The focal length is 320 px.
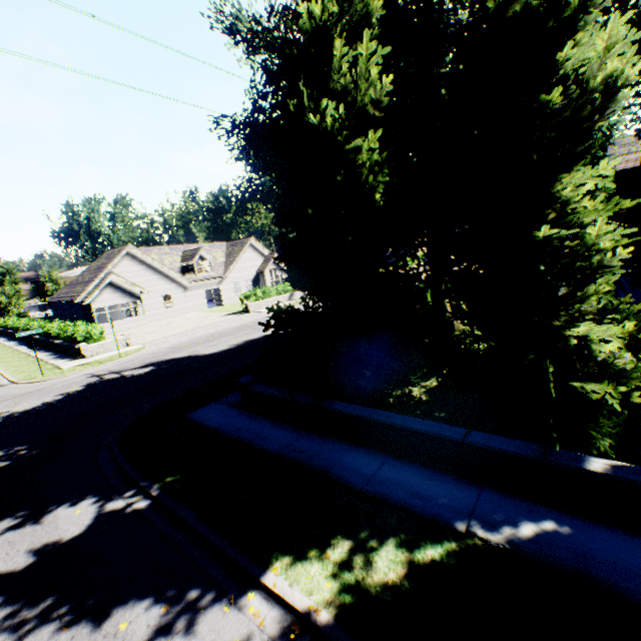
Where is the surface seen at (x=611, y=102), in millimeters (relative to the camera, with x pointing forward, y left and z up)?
(4531, -4114, 3080)

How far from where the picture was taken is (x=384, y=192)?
7.49 meters

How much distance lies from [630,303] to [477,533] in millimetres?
6553

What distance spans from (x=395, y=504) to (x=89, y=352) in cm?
2139

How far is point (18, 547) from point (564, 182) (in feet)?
36.6

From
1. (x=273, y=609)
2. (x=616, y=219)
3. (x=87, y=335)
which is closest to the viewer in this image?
(x=273, y=609)

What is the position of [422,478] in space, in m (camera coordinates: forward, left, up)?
(5.89, -1.87, -2.90)

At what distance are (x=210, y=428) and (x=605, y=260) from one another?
921cm

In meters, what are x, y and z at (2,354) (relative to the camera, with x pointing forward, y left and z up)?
(25.66, 25.46, -2.69)

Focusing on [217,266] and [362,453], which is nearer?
[362,453]

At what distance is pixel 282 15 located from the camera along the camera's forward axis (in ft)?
32.9

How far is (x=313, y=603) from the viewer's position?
13.2ft

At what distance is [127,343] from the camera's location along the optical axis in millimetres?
21625

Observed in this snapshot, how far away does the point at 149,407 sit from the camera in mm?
11109

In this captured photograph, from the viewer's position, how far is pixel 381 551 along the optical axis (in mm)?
4586

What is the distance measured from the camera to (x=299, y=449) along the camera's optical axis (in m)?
7.32

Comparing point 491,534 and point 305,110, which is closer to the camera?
point 491,534

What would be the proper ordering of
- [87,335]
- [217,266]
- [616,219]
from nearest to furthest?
1. [616,219]
2. [87,335]
3. [217,266]

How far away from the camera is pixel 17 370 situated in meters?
19.2

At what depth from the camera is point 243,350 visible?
1694 centimetres

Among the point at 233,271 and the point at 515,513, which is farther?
the point at 233,271

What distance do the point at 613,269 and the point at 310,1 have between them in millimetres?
7999

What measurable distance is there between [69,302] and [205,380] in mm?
25074
